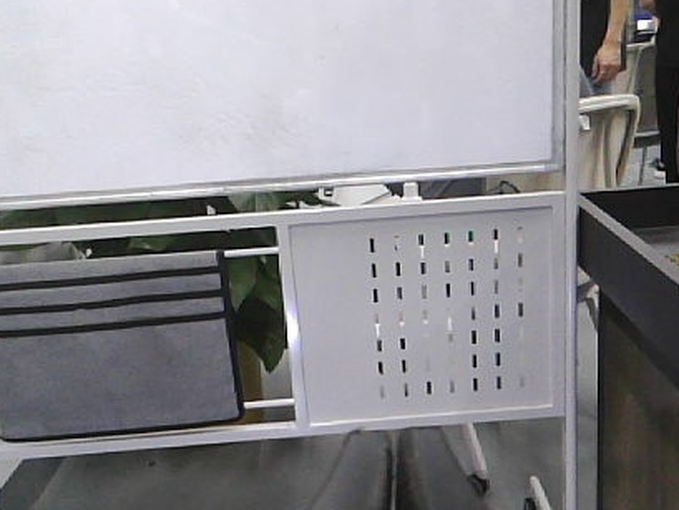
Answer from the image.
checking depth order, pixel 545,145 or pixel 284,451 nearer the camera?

It's pixel 545,145.

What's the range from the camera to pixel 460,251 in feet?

Close to 4.2 feet.

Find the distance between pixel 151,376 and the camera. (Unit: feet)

4.3 feet from the camera.

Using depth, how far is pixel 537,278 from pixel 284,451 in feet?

~3.5 feet

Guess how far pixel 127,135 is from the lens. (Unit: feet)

That's 4.1 feet.

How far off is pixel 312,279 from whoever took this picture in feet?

I'd estimate 4.3 feet.

